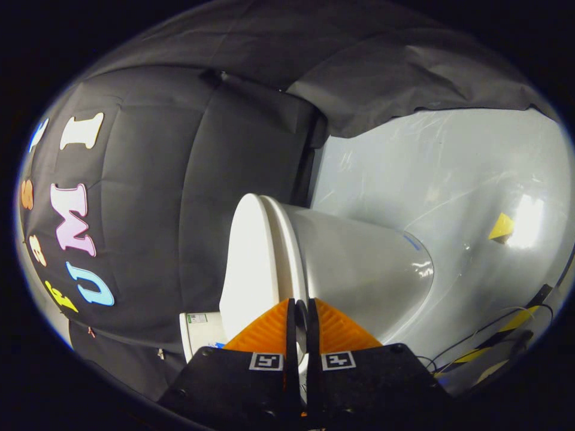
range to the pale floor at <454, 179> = 29.4 cm
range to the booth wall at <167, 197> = 66.1 cm
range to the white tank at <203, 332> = 44.8 cm
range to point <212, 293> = 92.6 cm
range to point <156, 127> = 52.4 cm
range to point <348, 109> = 61.4 cm
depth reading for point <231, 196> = 80.9 cm
